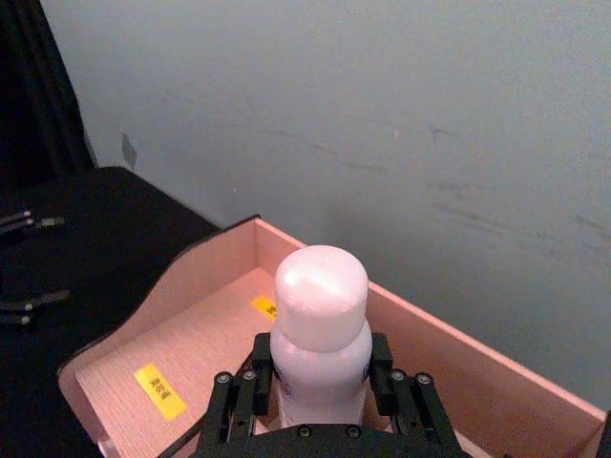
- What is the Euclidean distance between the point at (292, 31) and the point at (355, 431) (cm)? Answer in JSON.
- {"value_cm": 33.2}
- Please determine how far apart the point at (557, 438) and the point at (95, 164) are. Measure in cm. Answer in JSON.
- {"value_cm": 99.7}
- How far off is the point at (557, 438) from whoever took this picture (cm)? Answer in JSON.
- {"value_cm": 20.2}
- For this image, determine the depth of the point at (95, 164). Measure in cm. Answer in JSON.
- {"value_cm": 91.2}
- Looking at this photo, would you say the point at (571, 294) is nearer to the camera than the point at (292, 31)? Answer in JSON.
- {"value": true}
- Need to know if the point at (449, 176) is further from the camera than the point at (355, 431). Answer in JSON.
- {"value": true}
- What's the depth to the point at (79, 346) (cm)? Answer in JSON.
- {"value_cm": 39.0}
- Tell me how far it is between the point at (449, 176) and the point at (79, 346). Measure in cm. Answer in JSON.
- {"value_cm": 39.6}
